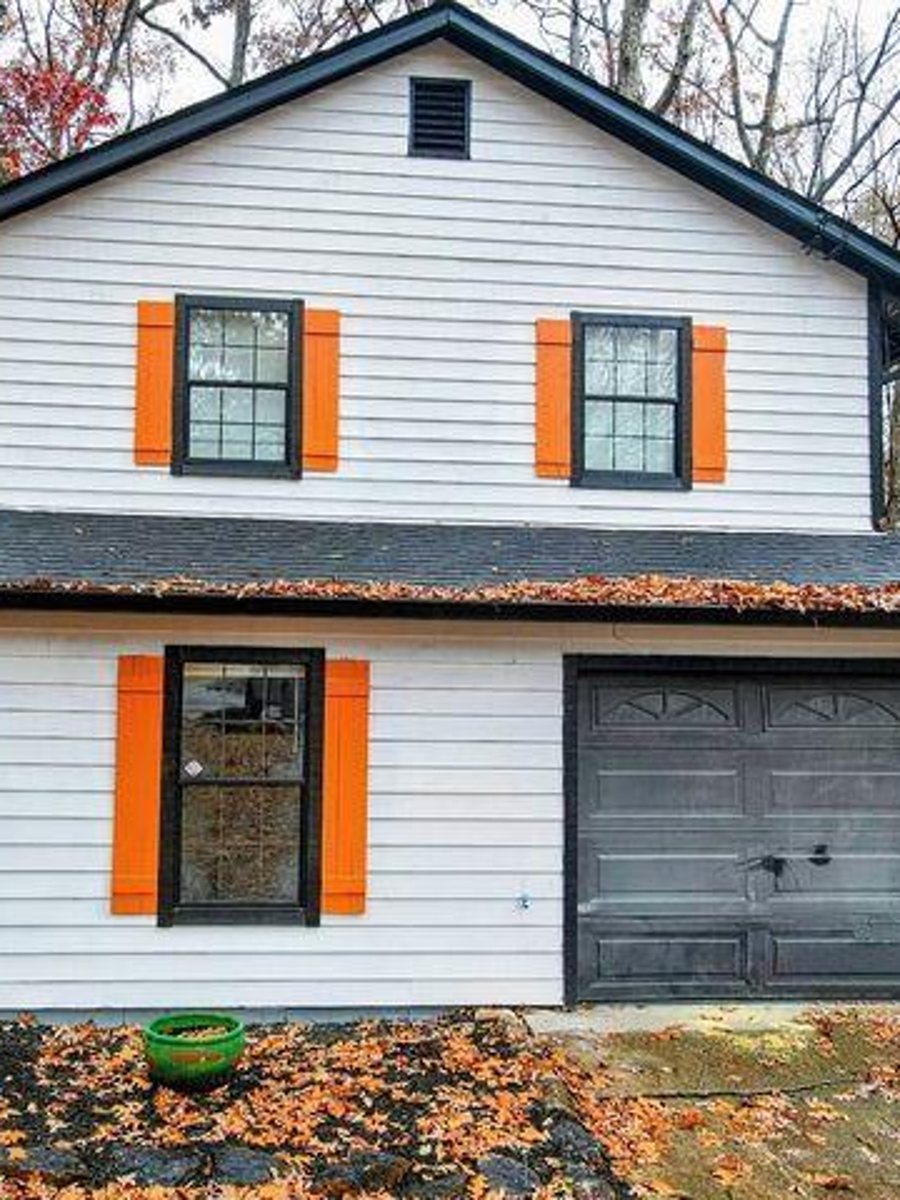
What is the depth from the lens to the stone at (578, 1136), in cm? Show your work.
Edge pixels: (546, 1123), (602, 1158)
Real size across the line of sight ≈ 30.5 cm
Size in the image = √((602 - 546)² + (1158 - 1123)²) = 66 px
Focal length ≈ 990 px
Depth = focal length × real size / size in the image = 990 × 30.5 / 66 = 457.5 cm
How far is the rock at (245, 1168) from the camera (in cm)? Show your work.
Edge pixels: (212, 1164), (278, 1169)
Real size across the line of sight ≈ 28.9 cm
Size in the image = √((278 - 212)² + (1169 - 1164)²) = 66 px
Depth = focal length × real size / size in the image = 990 × 28.9 / 66 = 433.5 cm
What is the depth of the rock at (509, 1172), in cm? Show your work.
Edge pixels: (477, 1163), (539, 1187)
Real size across the line of sight ≈ 28.7 cm
Size in the image = √((539 - 477)² + (1187 - 1163)²) = 66 px
Depth = focal length × real size / size in the image = 990 × 28.7 / 66 = 430.5 cm
